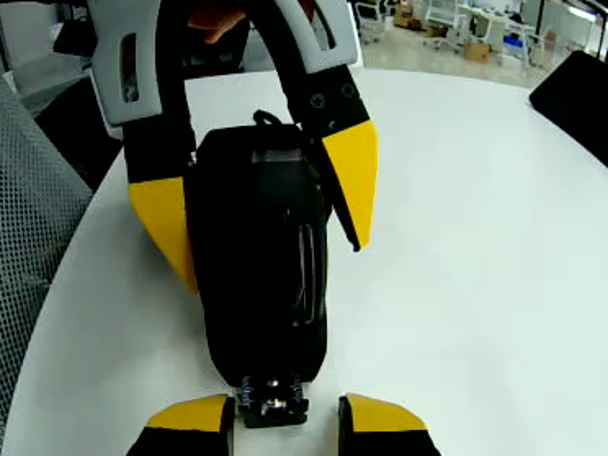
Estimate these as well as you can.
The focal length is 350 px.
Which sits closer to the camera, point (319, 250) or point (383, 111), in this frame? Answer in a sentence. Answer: The nearer one is point (319, 250).
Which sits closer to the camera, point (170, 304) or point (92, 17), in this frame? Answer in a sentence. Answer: The nearer one is point (92, 17).
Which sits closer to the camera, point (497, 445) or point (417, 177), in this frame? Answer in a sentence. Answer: The nearer one is point (497, 445).
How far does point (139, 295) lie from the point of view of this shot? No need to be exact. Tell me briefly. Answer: 173 millimeters from the camera.
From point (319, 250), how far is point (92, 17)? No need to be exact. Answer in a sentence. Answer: They're about 124 millimeters apart.
